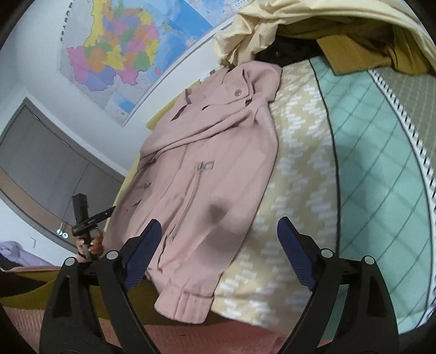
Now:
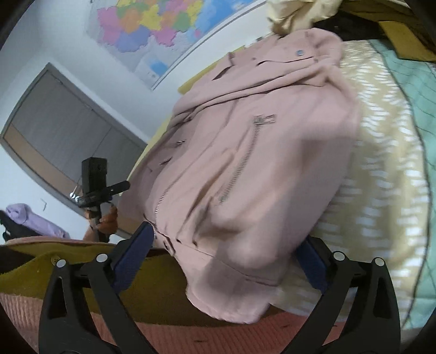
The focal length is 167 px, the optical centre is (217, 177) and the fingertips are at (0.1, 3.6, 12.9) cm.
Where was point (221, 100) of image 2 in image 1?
[176, 145]
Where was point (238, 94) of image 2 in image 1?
[188, 140]
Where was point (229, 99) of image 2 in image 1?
[182, 144]
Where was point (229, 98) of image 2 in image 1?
[181, 143]
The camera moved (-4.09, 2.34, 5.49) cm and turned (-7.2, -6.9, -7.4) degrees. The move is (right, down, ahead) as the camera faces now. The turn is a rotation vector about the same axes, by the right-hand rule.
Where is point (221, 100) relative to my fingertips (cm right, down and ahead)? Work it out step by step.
In image 1: (176, 145)
Lens distortion: too large to triangulate
Depth by eye ~ 25.1 cm
Right of the camera ~ 0.6 cm
Down from the camera ~ -12.4 cm
From the fingertips = (right, down, depth) - fingertips = (0.6, -12.4, 25.1) - (0.1, 3.6, 12.9) = (0.5, -16.0, 12.2) cm
Would the fingertips close on that exact spot? no
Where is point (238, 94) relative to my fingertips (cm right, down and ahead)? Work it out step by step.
In image 1: (188, 140)
Lens distortion: too large to triangulate
Depth by eye ~ 21.9 cm
Right of the camera ~ 3.0 cm
Down from the camera ~ -12.0 cm
From the fingertips = (right, down, depth) - fingertips = (3.0, -12.0, 21.9) - (0.1, 3.6, 12.9) = (2.9, -15.6, 9.0) cm
Would the fingertips close on that exact spot? no
